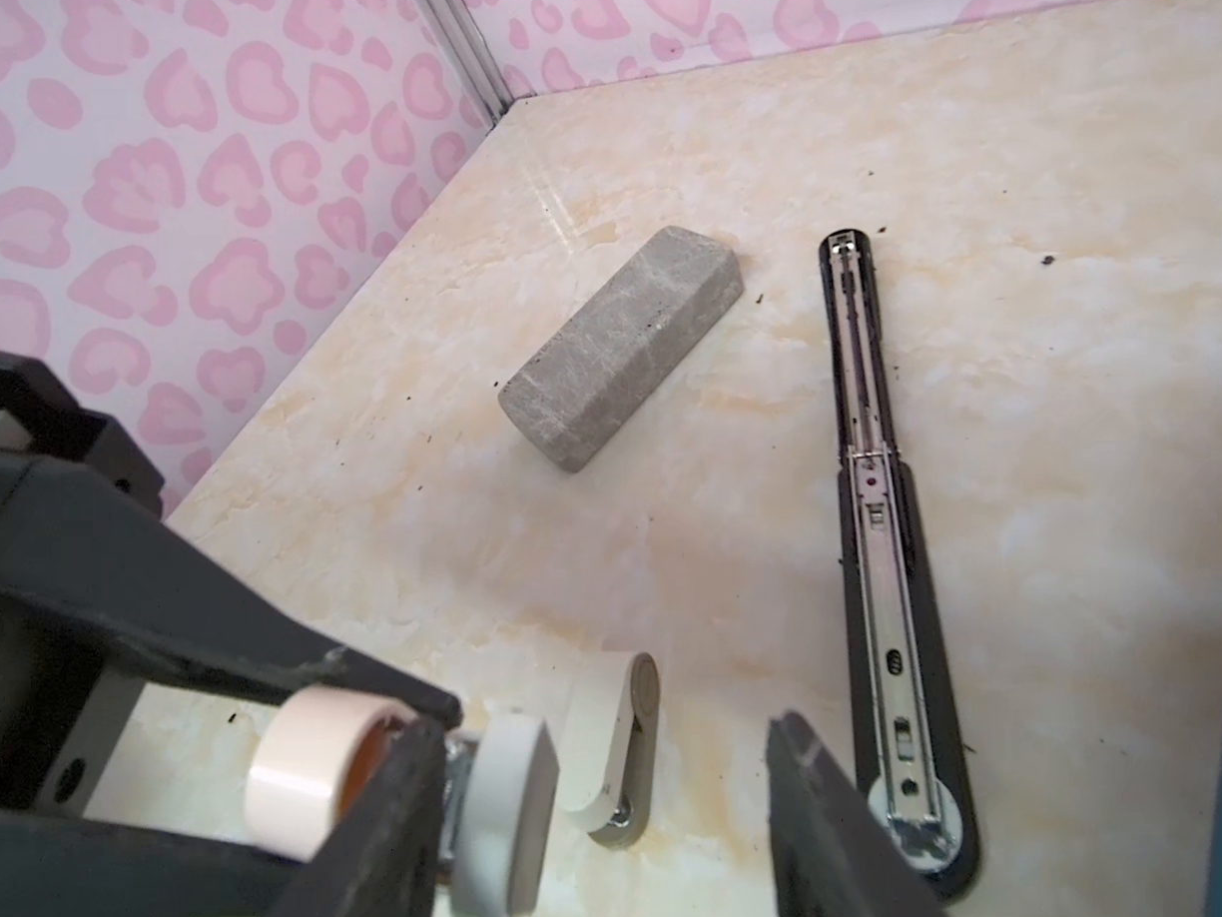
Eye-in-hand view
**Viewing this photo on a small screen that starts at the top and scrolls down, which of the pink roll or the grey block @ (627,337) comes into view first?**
the grey block

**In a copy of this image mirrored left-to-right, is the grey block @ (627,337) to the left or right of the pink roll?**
left

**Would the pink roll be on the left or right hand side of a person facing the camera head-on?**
right

